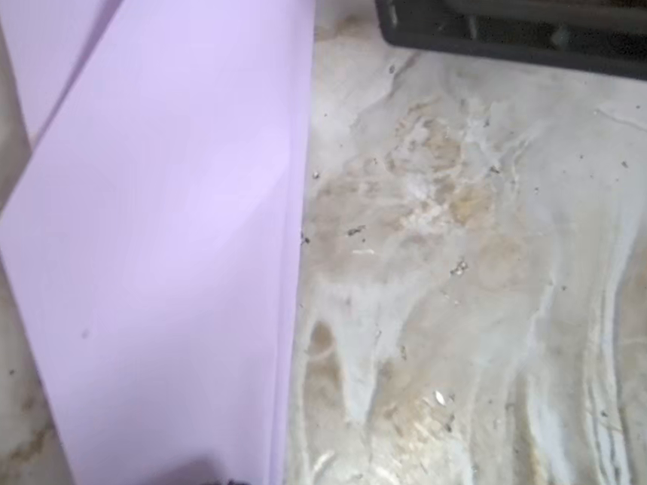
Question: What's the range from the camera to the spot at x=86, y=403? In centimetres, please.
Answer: Its depth is about 8.9 centimetres.

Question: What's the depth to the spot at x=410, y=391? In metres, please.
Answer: About 0.118 metres.

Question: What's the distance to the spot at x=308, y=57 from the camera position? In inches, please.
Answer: It's 4.7 inches away.

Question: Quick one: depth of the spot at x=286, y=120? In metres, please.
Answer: Its depth is about 0.113 metres.

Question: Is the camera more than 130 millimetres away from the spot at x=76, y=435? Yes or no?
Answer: no

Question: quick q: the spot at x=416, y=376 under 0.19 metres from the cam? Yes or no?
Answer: yes

